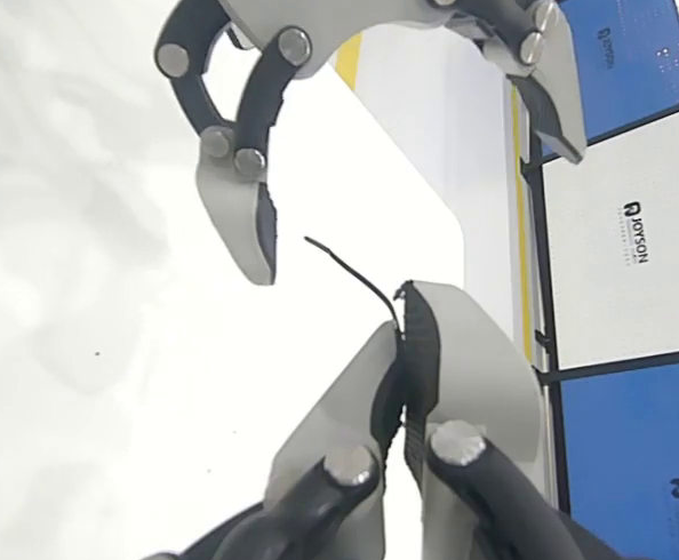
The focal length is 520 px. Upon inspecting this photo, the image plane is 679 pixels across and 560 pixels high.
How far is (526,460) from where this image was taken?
88 millimetres

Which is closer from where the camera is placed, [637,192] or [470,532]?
[470,532]

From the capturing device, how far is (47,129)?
0.290 metres

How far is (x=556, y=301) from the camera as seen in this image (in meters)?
2.105

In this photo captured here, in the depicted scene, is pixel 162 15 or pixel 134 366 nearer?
pixel 134 366

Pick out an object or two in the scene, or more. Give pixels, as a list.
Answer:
- thin black plastic zip tie (356, 276)

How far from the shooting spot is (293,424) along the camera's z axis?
1.123ft

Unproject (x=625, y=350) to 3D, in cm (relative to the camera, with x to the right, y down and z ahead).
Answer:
(113.5, 28.0, 181.9)

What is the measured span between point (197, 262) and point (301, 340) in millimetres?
86

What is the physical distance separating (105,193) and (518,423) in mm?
267

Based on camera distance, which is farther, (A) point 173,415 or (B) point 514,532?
(A) point 173,415

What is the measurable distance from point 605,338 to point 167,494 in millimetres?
2002

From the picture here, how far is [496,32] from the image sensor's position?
5.78 inches

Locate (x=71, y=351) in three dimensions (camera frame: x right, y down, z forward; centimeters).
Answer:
(-12.3, 3.6, 27.1)

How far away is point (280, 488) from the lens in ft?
0.278

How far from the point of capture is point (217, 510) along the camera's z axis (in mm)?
296

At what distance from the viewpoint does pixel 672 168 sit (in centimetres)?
200.7

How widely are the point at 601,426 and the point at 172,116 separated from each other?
6.078ft
